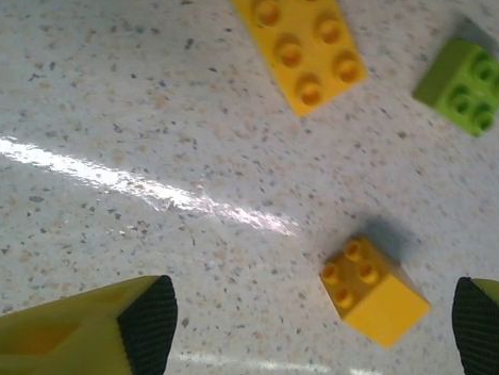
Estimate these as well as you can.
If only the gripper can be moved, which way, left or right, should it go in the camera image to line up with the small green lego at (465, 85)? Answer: Right
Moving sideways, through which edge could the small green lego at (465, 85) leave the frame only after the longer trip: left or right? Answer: Left
